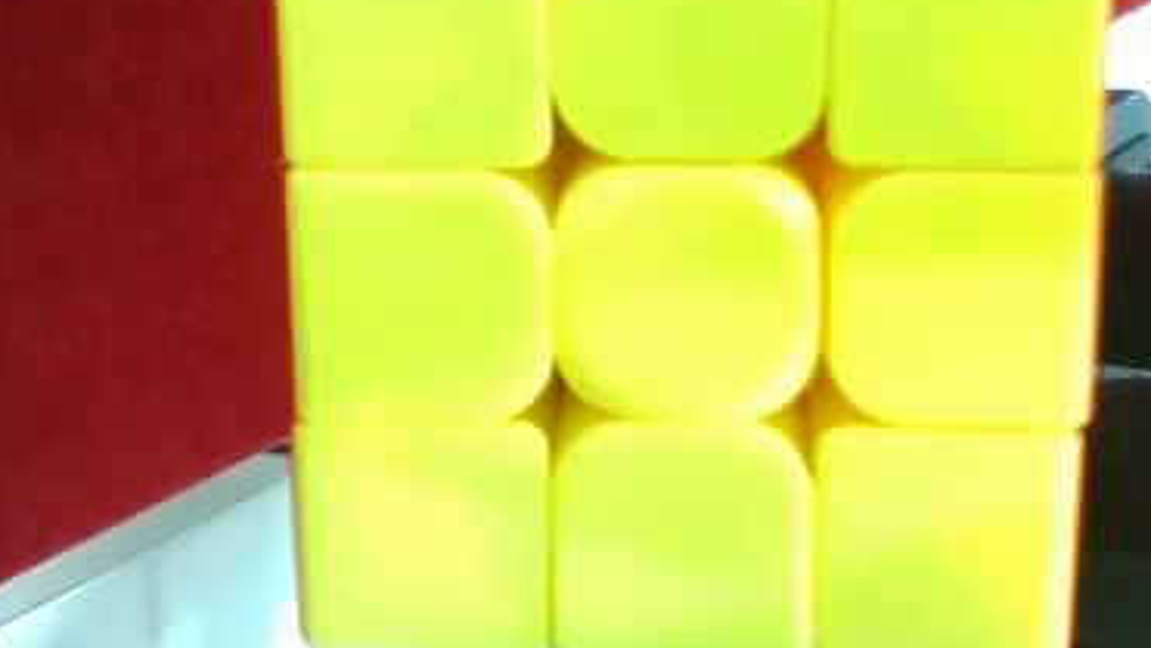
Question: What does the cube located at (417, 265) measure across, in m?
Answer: roughly 0.015 metres

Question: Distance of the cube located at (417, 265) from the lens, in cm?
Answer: Approximately 11.2 centimetres.

